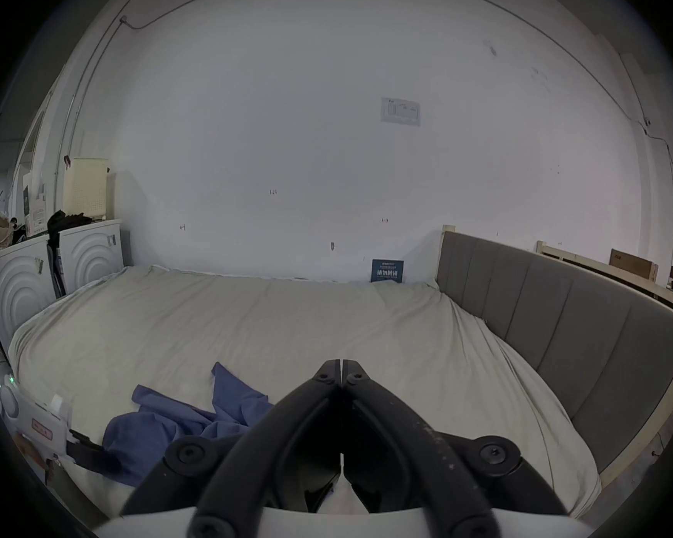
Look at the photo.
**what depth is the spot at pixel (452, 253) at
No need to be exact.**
About 93 cm.

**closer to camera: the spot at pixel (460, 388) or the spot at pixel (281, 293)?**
The spot at pixel (460, 388) is closest.

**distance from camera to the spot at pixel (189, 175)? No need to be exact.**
About 110 cm from the camera.

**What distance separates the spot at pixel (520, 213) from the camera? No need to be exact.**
The depth is 107 cm.

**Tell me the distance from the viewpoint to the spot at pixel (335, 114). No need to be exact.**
The camera is 100 cm from the spot at pixel (335, 114).

